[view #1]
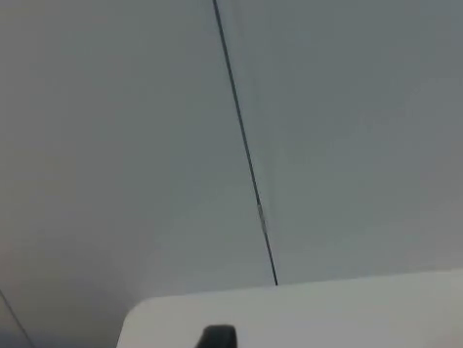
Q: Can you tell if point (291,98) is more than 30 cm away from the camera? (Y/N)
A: Y
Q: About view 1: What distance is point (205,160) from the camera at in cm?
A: ~70.7 cm
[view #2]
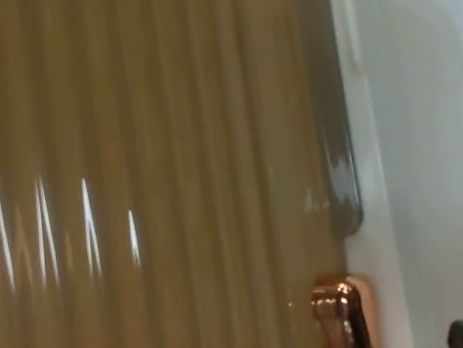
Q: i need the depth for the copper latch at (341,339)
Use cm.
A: ~19.6 cm
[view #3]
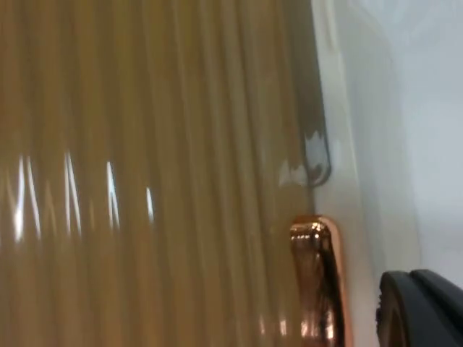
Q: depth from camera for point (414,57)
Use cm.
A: ~25.6 cm
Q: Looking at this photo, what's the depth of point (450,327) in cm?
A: ~8.6 cm
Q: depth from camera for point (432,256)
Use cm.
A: ~25.0 cm
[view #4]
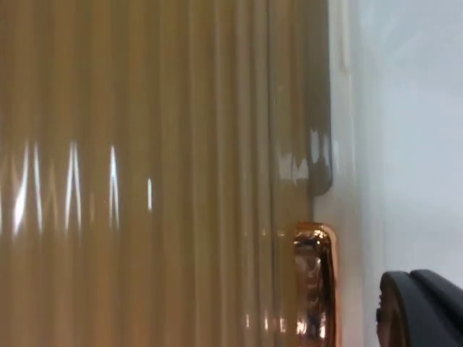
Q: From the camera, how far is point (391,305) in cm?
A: ~11.0 cm
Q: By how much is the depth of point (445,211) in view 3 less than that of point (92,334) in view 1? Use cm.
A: 65.6 cm
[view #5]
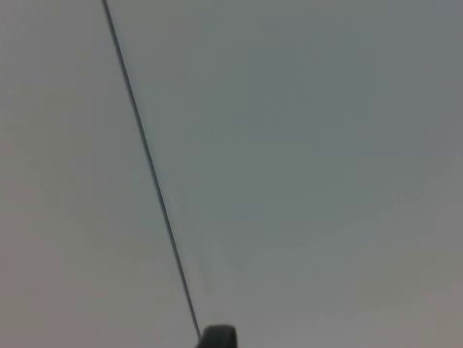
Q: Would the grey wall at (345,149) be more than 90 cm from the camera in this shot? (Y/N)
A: N
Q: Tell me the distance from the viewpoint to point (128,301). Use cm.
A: ~61.5 cm
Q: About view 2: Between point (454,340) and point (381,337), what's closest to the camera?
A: Point (454,340)
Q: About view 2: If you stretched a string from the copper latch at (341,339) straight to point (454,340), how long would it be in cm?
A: ~8.7 cm
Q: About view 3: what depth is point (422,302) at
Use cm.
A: ~9.6 cm
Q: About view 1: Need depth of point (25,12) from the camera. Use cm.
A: ~62.1 cm
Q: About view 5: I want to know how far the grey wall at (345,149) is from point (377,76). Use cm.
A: ~7.1 cm
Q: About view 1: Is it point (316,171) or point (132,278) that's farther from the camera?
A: Point (132,278)
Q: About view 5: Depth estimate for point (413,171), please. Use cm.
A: ~56.3 cm
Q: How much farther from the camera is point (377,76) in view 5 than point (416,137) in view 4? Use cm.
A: 26.7 cm
